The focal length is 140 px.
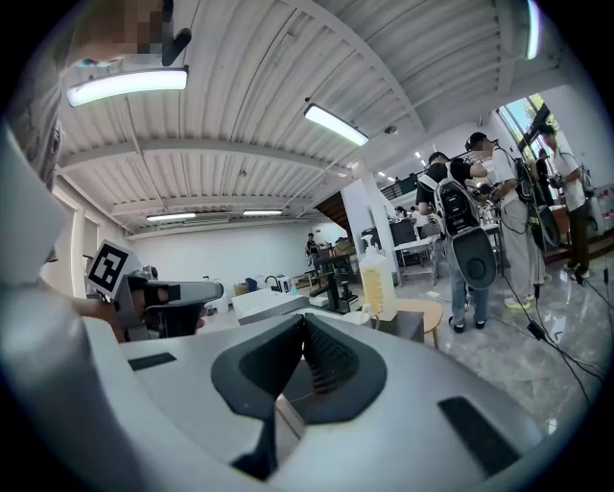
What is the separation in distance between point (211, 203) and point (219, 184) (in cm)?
57.8

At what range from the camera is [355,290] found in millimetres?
3030

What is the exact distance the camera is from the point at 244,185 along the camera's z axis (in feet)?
10.009

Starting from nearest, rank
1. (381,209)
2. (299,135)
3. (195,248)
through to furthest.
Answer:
(299,135)
(381,209)
(195,248)

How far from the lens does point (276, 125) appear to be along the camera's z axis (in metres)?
1.702

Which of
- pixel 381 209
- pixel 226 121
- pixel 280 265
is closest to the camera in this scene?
pixel 226 121

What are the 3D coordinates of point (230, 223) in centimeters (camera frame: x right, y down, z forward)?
(-246.3, -63.9, 433.5)

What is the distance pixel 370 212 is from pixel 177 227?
607.1 centimetres

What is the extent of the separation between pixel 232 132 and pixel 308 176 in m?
2.090

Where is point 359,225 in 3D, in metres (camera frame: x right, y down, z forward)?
(1.479, -0.506, 3.941)

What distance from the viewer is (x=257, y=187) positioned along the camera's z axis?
329.6 cm

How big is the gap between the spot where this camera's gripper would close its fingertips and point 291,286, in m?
2.057

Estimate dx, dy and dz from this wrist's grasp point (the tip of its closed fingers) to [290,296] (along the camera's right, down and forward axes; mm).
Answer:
(-220, 667, 1774)

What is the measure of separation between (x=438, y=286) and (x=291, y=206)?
14.698ft

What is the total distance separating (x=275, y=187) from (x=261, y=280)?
304.1 centimetres

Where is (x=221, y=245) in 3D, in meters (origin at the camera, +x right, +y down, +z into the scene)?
(-2.791, 0.075, 4.302)

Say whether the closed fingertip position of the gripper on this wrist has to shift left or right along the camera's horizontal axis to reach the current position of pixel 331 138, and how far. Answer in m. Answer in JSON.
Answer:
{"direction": "right", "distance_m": 0.437}

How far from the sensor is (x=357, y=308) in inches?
22.89

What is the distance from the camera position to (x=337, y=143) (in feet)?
7.769

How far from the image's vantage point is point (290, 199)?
4.207m

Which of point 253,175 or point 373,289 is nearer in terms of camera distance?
point 373,289

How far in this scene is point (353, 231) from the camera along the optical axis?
3774 mm

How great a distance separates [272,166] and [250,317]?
2.753 metres

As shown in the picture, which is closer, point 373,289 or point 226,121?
point 373,289

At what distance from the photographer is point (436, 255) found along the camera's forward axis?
2.402 metres

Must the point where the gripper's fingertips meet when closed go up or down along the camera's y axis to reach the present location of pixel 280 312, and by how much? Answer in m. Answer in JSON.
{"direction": "down", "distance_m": 0.362}

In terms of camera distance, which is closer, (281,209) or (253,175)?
(253,175)
